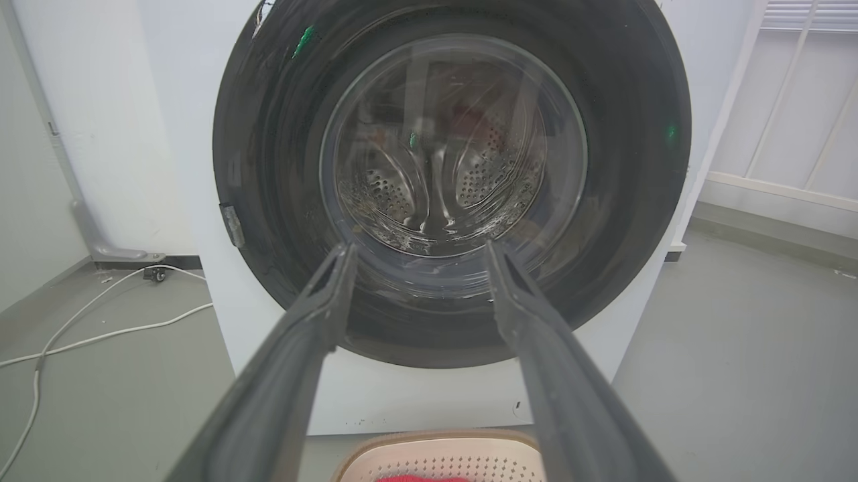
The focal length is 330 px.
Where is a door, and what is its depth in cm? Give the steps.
Pixel: (269, 167)
Edges: (216, 184), (682, 184)
Size in pixels = 682 - 216 = 466 px
Actual size ~ 48.7 cm
Depth = focal length * actual size / size in pixels = 330 * 48.7 / 466 = 34.5 cm
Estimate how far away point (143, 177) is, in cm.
91.5
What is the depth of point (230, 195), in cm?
32.7
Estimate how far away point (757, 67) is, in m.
1.272
